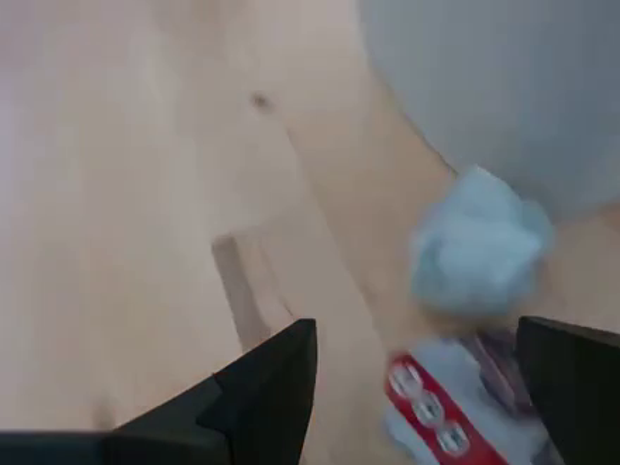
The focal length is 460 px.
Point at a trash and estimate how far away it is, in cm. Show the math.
Position in the image: (481, 251)
Edge pixels: (426, 219), (529, 289)
Size in pixels = sqrt((529 - 426)**2 + (289 - 219)**2) = 125 px
Actual size ~ 3.5 cm
Distance from the camera = focal length * actual size / size in pixels = 460 * 3.5 / 125 = 12.9 cm
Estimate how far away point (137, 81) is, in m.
0.215
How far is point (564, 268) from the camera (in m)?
0.152
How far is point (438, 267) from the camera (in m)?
0.124
